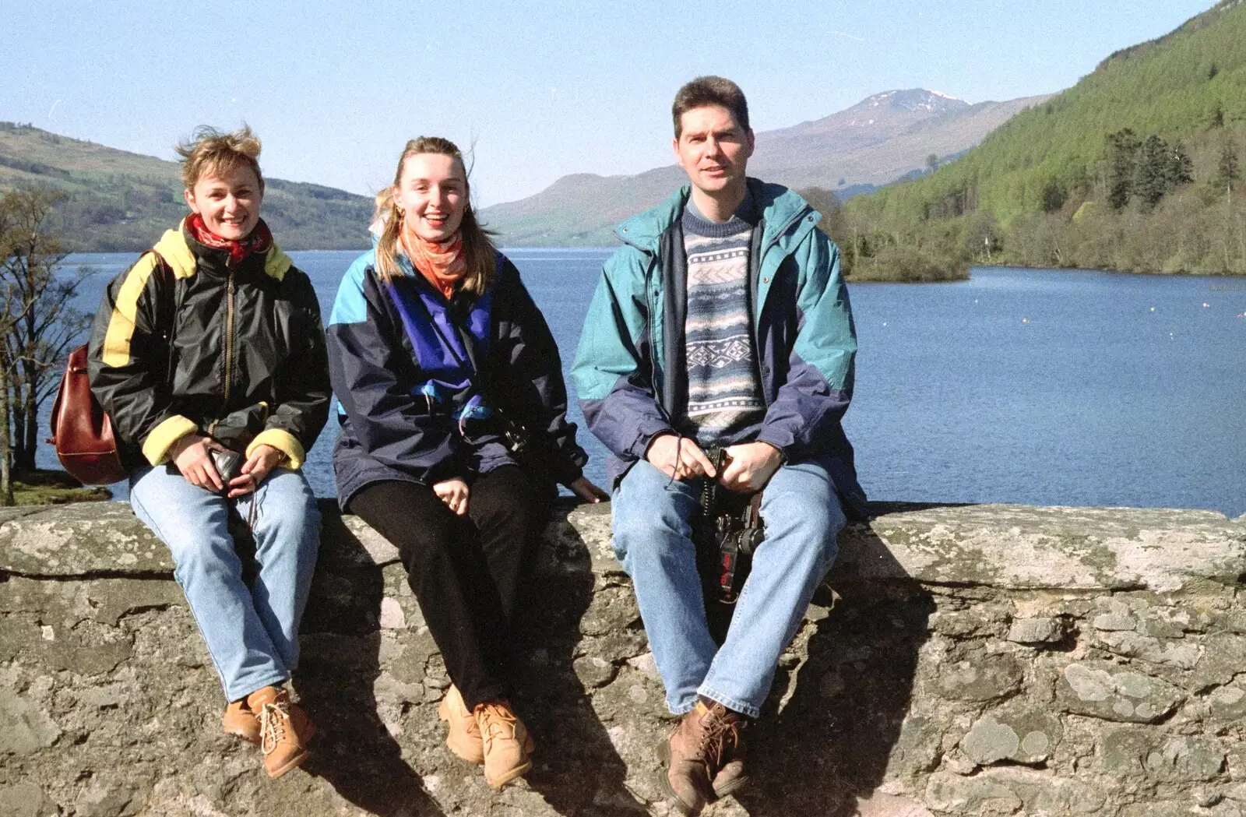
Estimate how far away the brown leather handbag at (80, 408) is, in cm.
327.1
